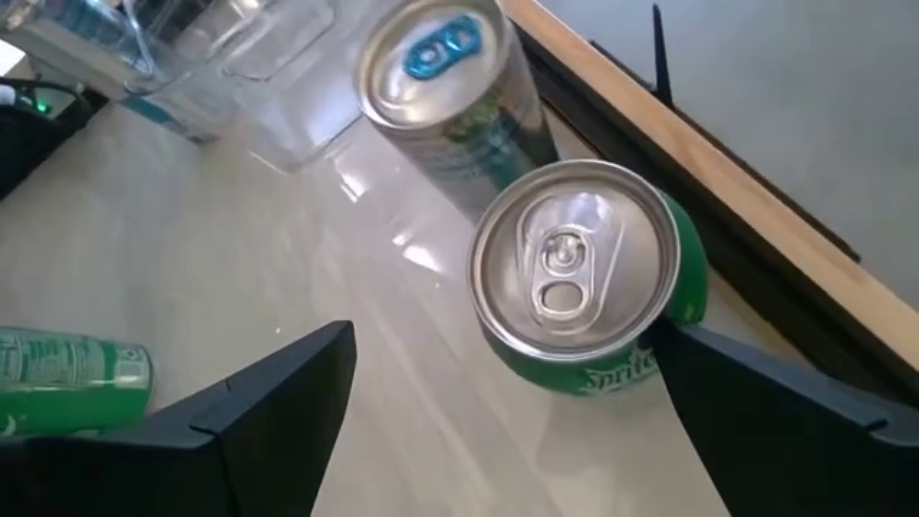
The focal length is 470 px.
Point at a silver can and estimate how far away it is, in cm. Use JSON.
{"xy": [448, 95], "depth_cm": 13.1}
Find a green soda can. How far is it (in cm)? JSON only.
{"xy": [75, 378], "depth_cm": 26.8}
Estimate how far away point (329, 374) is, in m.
0.091
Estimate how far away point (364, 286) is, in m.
0.284
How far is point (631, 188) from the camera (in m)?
0.119
